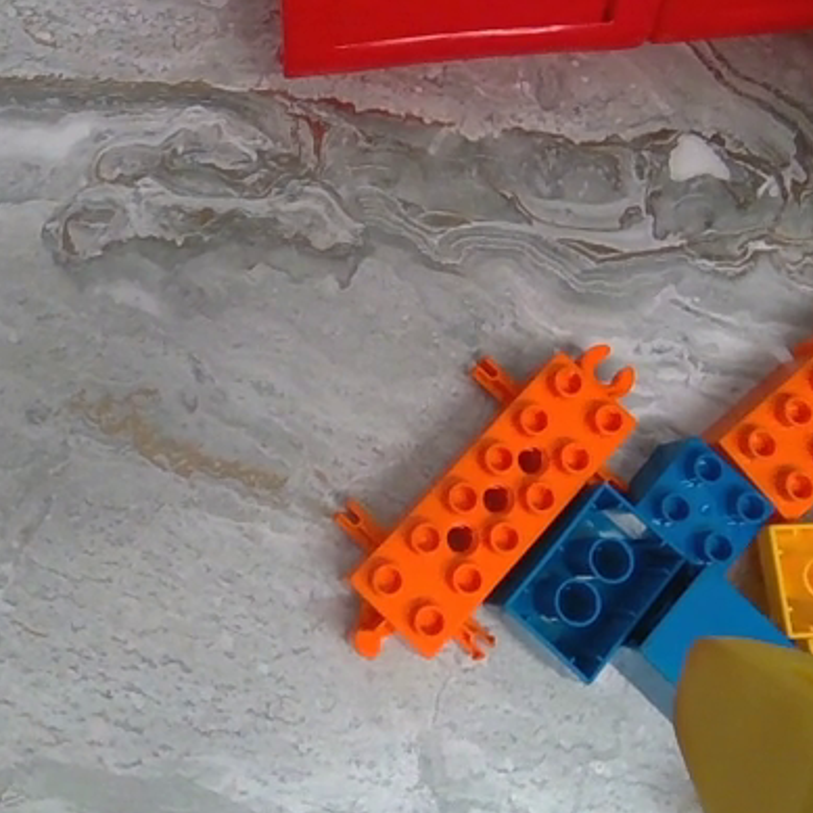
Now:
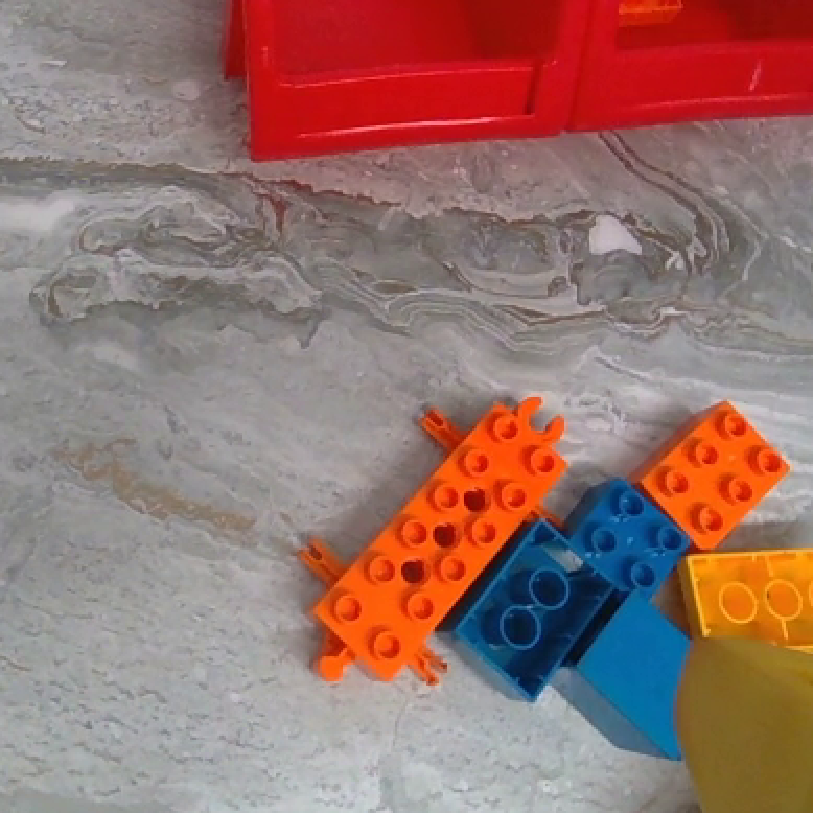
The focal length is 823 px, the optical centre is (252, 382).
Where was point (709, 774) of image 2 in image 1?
on the gripper
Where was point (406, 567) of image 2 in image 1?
[452, 534]
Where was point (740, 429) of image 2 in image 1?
out of view
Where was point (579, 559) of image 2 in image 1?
[645, 525]
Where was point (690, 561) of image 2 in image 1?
[773, 531]
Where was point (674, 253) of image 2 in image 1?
[767, 179]
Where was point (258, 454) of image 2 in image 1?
[291, 406]
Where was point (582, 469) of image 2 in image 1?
[651, 424]
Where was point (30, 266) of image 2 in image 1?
[42, 198]
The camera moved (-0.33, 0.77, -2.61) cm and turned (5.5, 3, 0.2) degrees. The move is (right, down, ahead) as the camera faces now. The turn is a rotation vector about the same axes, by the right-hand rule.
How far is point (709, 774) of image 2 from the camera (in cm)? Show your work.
In image 1: it moves with the camera, so can't triangulate
Depth ≈ 8.7 cm
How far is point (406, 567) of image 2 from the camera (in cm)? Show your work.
In image 1: (452, 534)
Lens distortion: small
Without the rotation = (452, 534) rotated by (-5.5, -3, -0.2) degrees = (412, 615)
Shift in y = 615 - 567 = 48 px
Pixels from centre = 615 - 382 = 233 px
Depth = (focal length * move down - pixels from centre * move ahead) / shift = (823 * 0.77 - 233 * (-2.61)) / 48 = (633.71 - (-608.13)) / 48 = 1241.84 / 48 = 25.9 cm
